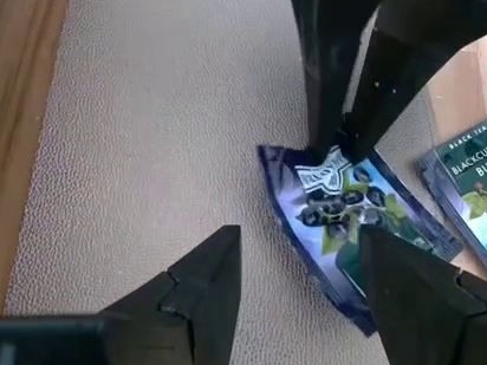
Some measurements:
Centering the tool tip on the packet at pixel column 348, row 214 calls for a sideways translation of 2.2 centimeters right.
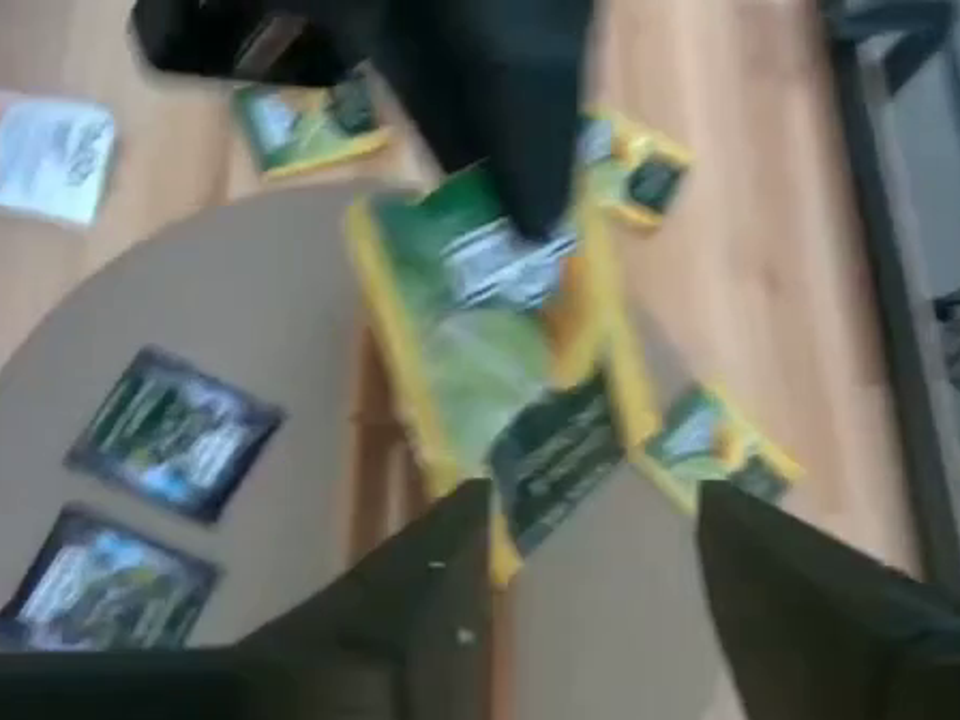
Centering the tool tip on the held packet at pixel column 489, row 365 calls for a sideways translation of 2.0 centimeters left.
